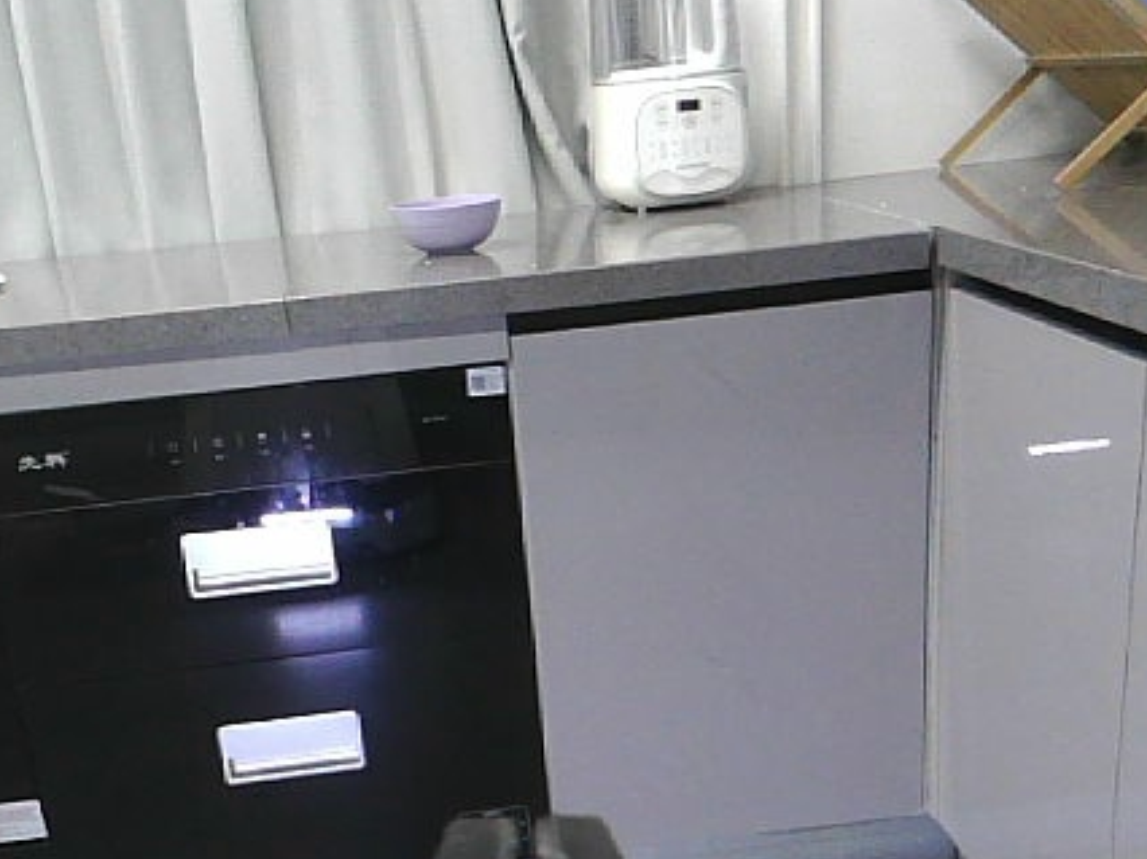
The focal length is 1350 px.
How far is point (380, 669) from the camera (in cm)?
156.8
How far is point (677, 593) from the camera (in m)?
1.559
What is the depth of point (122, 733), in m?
1.568
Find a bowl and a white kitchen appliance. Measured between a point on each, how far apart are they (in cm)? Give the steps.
Bowl: at (450, 222), depth: about 156.3 cm
White kitchen appliance: at (666, 33), depth: about 183.5 cm
Gap across the image: about 42.6 cm
Depth gap = 183.5 - 156.3 = 27.2 cm
Total distance = sqrt(gap across the image^2 + depth gap^2) = sqrt(42.6^2 + 27.2^2) = 50.5 cm
